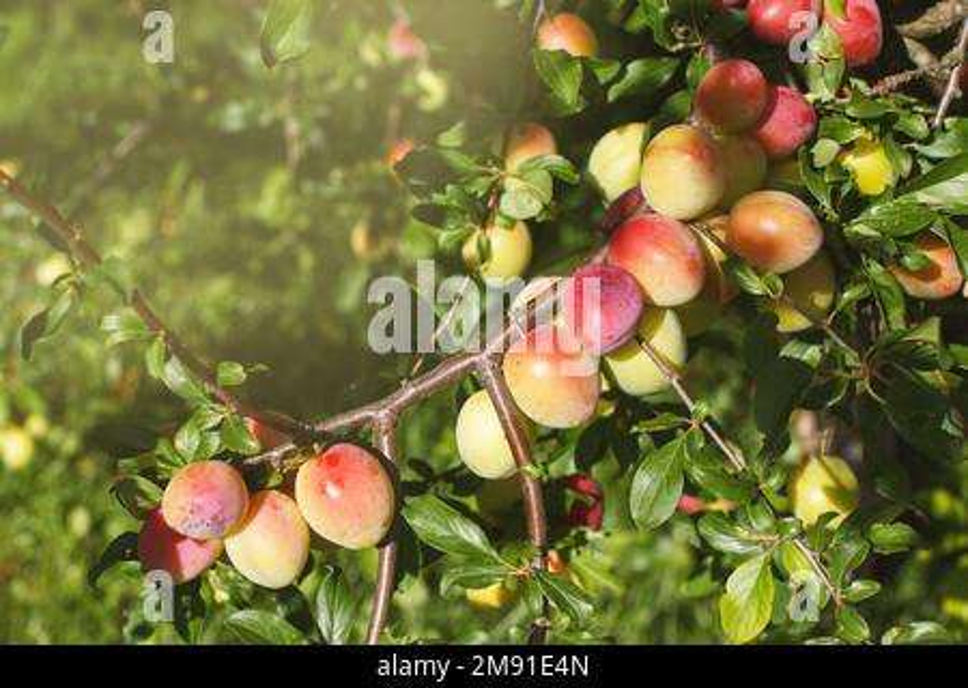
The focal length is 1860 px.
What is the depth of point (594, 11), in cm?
81.5
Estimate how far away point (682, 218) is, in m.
0.707
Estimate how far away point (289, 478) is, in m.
0.708
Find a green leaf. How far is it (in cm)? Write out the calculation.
Pixel: (446, 527)
Endpoints: (405, 504), (500, 557)
Size in the image = √((500 - 405)² + (557 - 504)²) = 109 px
Physical size ≈ 4.1 cm
Depth = focal length × physical size / size in the image = 1860 × 4.1 / 109 = 70.0 cm
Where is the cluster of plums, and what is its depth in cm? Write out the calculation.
Pixel: (267, 517)
Endpoints: (138, 540), (394, 493)
Size in the image = √((394 - 138)² + (540 - 493)²) = 260 px
Physical size ≈ 9.5 cm
Depth = focal length × physical size / size in the image = 1860 × 9.5 / 260 = 68.0 cm
